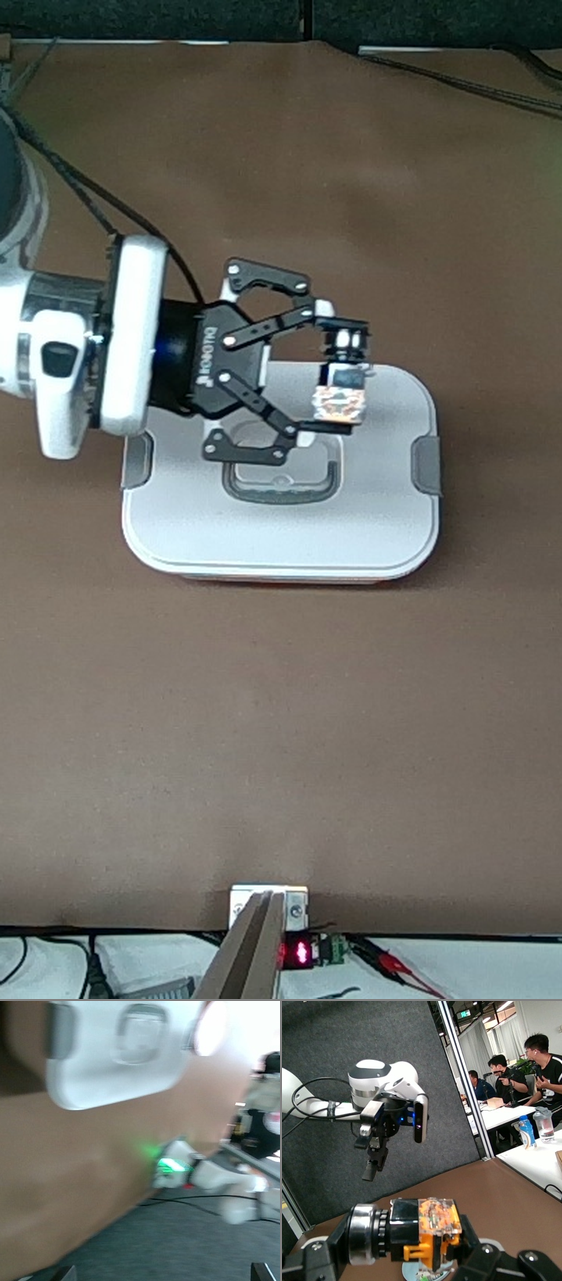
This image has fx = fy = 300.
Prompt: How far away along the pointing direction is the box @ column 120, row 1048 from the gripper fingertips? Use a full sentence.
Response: The fingertips would draw even with the box @ column 120, row 1048 after a forward move of 31.6 cm.

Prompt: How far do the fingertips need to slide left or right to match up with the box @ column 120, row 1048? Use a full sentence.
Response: The left/right displacement of the box @ column 120, row 1048 relative to the tool tip is 8.9 cm left.

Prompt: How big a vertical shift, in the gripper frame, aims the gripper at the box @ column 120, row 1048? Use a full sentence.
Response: Aligning the fingers with the box @ column 120, row 1048, as seen in the wrist camera, takes a vertical move of 20.8 cm up.

